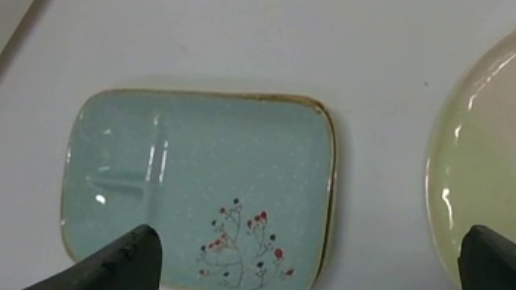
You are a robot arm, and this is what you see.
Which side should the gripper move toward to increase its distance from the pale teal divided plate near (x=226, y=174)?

right

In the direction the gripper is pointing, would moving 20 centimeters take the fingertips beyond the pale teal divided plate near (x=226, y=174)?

Yes

